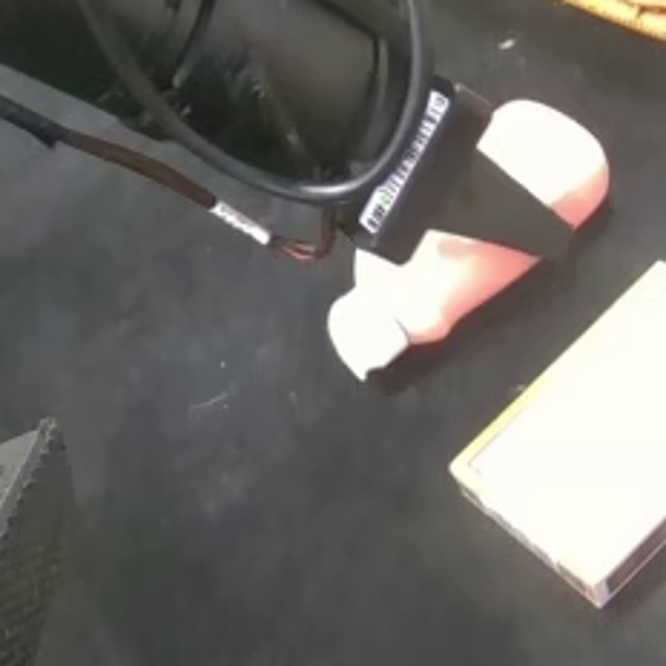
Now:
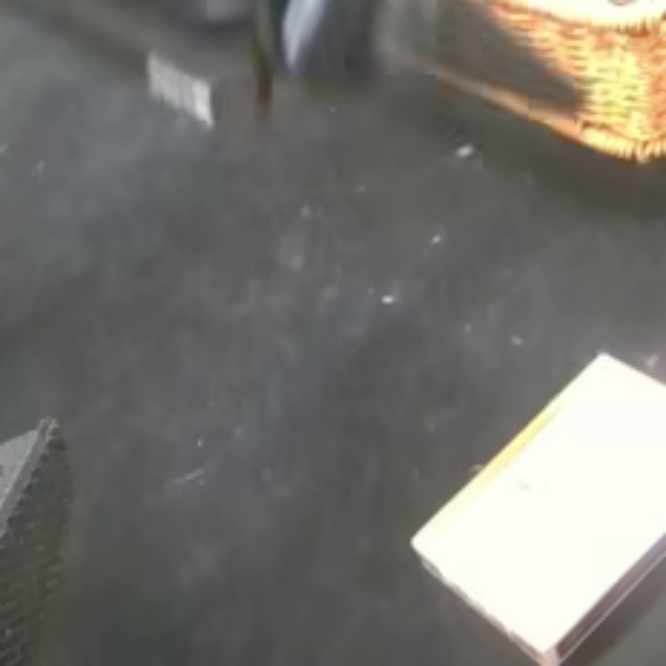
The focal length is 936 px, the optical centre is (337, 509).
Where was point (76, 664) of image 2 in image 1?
[96, 599]
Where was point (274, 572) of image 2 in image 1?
[302, 502]
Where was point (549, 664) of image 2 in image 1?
[598, 598]
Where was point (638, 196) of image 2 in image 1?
out of view
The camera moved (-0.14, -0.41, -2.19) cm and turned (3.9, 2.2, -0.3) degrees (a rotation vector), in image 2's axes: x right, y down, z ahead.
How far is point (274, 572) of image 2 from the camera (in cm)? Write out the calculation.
Match in image 1: (302, 502)
Lens distortion: small
Corrected for the turn = (302, 502) rotated by (-3.9, -2.2, 0.3) degrees = (266, 566)
Disparity in x = 266 − 274 = -8 px, too small to triangulate
Estimated depth ≈ 35.0 cm
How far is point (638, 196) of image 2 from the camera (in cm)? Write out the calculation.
Match in image 1: out of view, so can't triangulate
Estimated depth ≈ 38.0 cm
